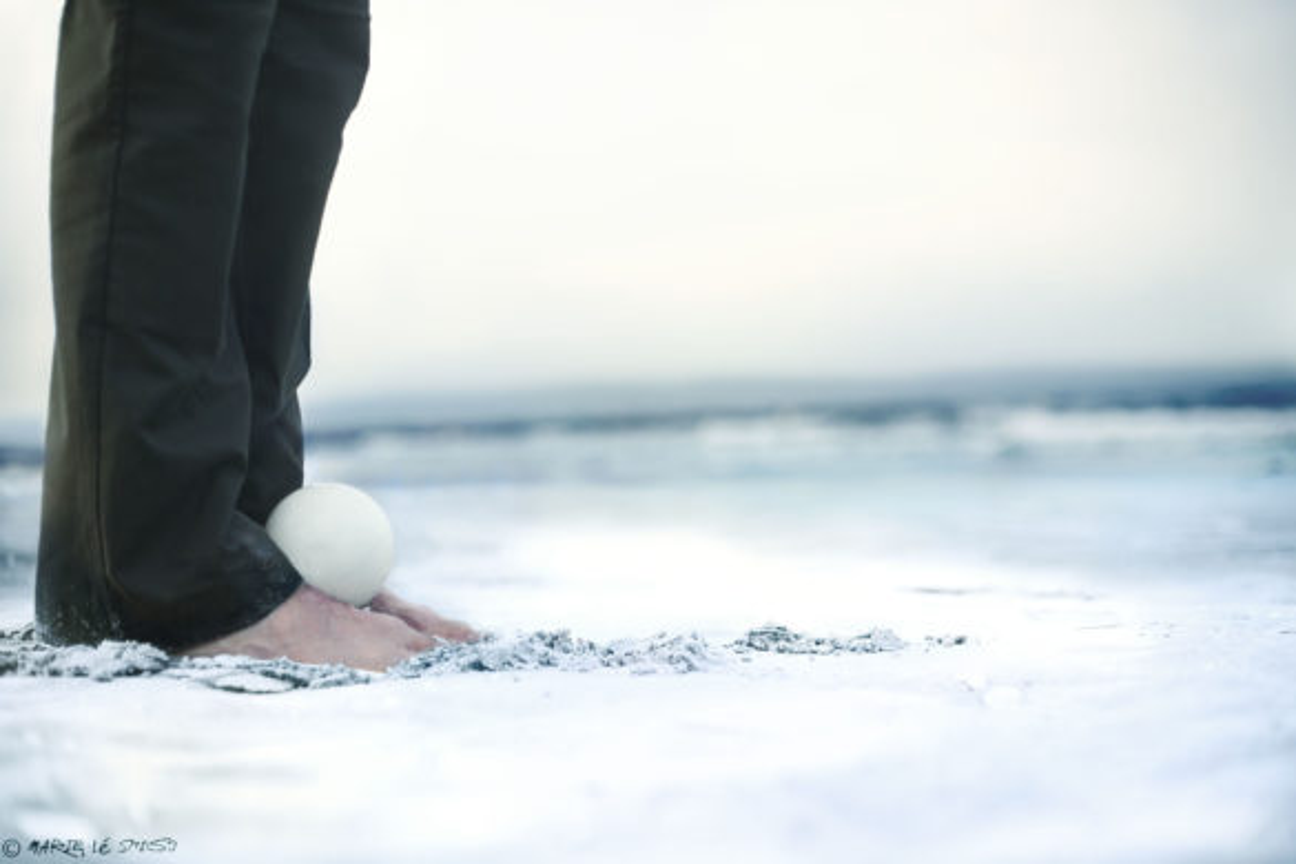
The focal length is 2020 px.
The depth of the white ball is 49.6 inches.
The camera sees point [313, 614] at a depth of 48.1 inches.
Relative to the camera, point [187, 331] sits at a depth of 45.3 inches.
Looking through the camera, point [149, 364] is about 44.9 inches away.
